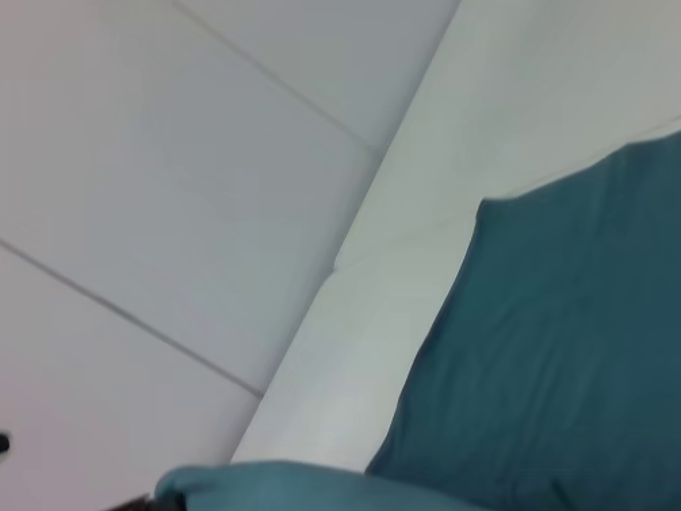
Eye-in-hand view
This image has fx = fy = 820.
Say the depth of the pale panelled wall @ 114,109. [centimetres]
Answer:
103.0 cm
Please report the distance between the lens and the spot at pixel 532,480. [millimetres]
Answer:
491 mm
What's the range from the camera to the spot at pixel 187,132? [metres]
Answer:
1.065 m
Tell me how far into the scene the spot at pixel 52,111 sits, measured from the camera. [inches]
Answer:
39.3 in
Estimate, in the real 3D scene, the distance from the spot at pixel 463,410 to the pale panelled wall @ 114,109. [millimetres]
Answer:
646 mm
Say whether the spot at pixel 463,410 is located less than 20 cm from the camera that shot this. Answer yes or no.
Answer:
no
